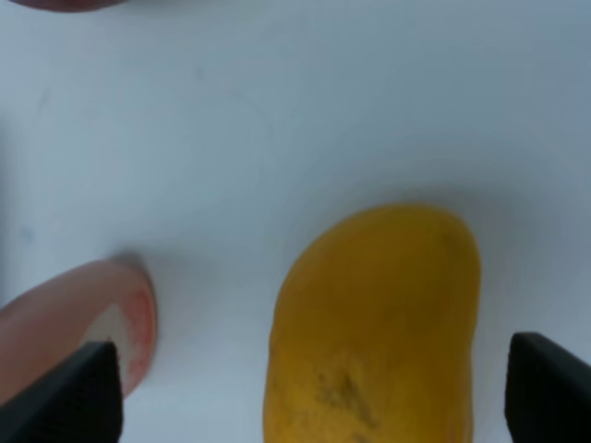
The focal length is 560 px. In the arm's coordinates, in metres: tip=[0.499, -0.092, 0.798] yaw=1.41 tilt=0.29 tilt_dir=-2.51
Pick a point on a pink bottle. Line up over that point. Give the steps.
Pink bottle: at (102, 300)
Spot straight below the gripper: (325, 345)
Error right in the image ≈ -0.079 m
Error up in the image ≈ -0.005 m (measured in the arm's xy plane; from this camera angle, the point appears above the landing spot)
Image right, in the arm's axes = (cos(yaw), sin(yaw)) = (cos(1.41), sin(1.41)) = (0.160, 0.987)
Image up, in the arm's axes = (-sin(yaw), cos(yaw)) = (-0.987, 0.160)
Move = error right * image right + error up * image up = -0.079 * (0.160, 0.987) + (-0.005) * (-0.987, 0.160) = (-0.008, -0.079) m
New position = tip + move = (0.499, -0.092) + (-0.008, -0.079) = (0.491, -0.171) m
Distance to move = sqrt((-0.008)^2 + (-0.079)^2) = 0.079 m
Lined up already (within 0.02 m)? 0.079 >= 0.02, so no
